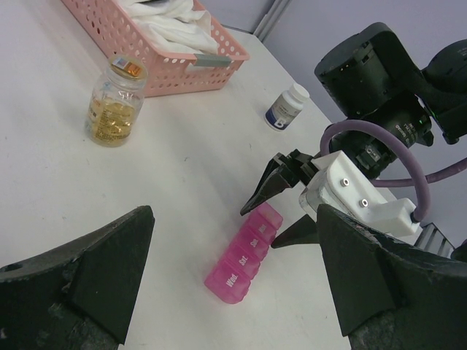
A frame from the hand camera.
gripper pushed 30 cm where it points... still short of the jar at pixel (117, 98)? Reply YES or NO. NO
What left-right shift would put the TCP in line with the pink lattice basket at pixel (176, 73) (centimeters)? About 8.3 cm left.
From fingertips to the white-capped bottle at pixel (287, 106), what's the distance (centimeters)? About 41.3 cm straight-line.
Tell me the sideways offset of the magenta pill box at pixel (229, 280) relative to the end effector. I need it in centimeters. Around 0.6 cm left.
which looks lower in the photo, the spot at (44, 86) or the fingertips The fingertips are lower in the photo.
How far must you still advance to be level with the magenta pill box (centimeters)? Around 1.7 cm to go.
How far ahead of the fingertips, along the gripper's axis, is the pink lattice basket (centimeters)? Roughly 29.0 cm ahead of the tips.
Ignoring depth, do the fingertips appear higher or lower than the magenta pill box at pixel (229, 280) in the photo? The fingertips are higher in the photo.
